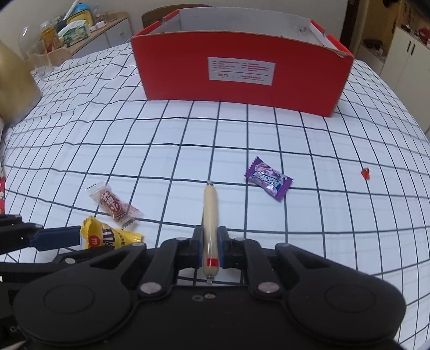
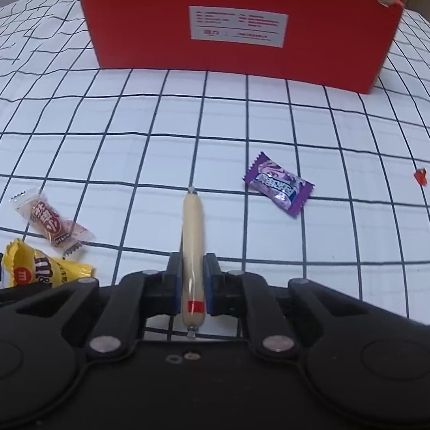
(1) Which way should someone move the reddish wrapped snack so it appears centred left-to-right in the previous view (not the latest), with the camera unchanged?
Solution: Right
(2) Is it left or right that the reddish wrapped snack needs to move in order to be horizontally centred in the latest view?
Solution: Right
